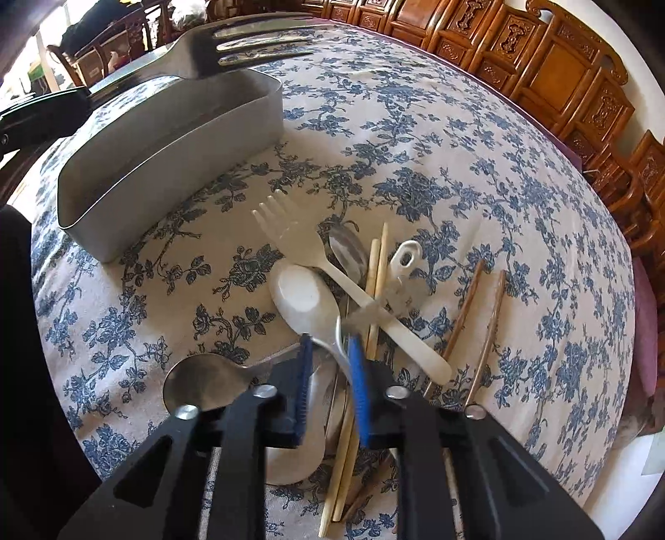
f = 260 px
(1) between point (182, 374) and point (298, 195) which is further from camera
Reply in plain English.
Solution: Of point (182, 374) and point (298, 195), the one farther from the camera is point (298, 195).
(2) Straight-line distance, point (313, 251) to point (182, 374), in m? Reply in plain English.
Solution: Point (313, 251) and point (182, 374) sit about 0.108 meters from each other.
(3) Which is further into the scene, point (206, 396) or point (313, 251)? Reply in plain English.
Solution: Ranking point (206, 396) and point (313, 251) by depth, the farther comes out as point (313, 251).
